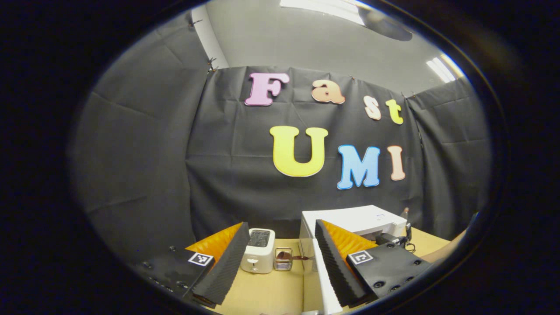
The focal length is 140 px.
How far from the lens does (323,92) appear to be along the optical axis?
85.6cm

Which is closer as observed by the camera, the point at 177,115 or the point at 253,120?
the point at 177,115

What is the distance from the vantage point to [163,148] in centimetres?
47.9

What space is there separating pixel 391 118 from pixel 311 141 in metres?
0.844

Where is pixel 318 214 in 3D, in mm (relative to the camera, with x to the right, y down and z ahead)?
(177, 284, 590)

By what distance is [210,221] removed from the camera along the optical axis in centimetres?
68.2

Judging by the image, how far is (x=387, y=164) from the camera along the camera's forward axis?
840 millimetres

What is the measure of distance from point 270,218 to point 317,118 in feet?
2.449

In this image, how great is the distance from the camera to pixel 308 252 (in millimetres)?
420

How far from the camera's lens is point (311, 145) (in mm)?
815

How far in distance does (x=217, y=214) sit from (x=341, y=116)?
1062mm

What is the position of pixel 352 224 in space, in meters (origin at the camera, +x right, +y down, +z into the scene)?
(0.286, 0.286, 0.446)

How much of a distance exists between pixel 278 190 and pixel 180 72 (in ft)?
3.274

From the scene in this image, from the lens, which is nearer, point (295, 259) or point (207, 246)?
point (207, 246)

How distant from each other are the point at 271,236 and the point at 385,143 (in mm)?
1055

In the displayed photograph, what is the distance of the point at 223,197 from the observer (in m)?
0.708

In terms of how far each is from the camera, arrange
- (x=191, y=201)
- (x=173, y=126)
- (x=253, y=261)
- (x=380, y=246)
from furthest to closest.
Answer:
(x=191, y=201)
(x=173, y=126)
(x=253, y=261)
(x=380, y=246)

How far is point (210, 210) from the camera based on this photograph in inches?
27.23

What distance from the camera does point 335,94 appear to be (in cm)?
85.8

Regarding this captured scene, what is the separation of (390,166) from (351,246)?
43.18 inches

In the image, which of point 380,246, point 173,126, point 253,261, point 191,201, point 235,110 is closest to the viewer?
point 380,246

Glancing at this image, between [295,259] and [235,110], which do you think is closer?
[295,259]

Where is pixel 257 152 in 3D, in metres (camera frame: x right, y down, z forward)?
(-0.126, -0.050, 0.772)
